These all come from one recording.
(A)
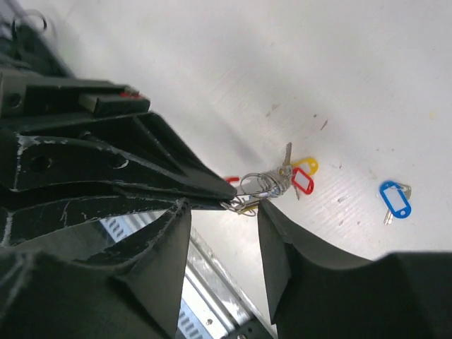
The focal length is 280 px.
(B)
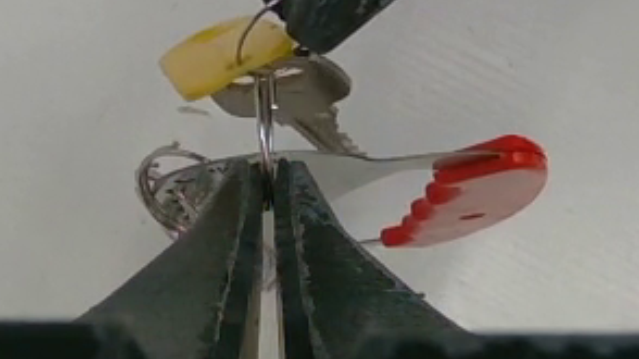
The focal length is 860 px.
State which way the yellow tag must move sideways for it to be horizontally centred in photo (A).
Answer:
left
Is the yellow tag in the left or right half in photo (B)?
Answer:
left
